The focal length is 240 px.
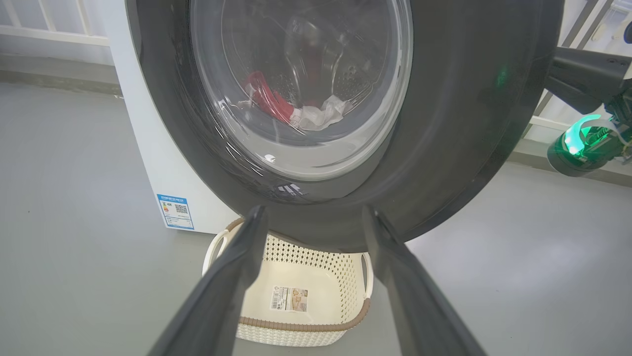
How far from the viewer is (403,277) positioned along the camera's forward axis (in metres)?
0.068

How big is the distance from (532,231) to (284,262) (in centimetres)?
93.3

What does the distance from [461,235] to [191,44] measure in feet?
2.918

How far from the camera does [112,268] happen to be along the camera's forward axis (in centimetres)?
53.4

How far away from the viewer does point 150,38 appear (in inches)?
12.35

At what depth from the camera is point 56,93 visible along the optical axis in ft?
3.675

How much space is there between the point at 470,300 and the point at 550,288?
0.300m

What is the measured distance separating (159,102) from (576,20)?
72.60 inches

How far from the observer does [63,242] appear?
56.1 cm

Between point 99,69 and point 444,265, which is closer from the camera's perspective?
point 444,265

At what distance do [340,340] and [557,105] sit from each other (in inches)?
71.58

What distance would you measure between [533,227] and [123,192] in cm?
143.1

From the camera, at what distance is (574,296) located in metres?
0.668

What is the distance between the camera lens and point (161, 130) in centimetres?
43.3

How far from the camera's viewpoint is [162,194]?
1.752 feet

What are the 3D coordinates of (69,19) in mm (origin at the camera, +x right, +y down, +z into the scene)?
(-1121, -784, 1009)

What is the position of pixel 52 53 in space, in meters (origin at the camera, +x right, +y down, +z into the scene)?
(-1.344, -0.707, 1.137)

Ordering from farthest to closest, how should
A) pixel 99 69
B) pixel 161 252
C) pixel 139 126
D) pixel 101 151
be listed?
pixel 99 69, pixel 101 151, pixel 161 252, pixel 139 126

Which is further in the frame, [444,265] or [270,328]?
[444,265]

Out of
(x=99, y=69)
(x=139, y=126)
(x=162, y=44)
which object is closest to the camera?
(x=162, y=44)

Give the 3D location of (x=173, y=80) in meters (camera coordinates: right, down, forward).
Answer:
(-0.212, -0.164, 0.352)

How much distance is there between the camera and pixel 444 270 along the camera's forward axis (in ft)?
2.228

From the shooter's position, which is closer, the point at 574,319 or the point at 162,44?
the point at 162,44
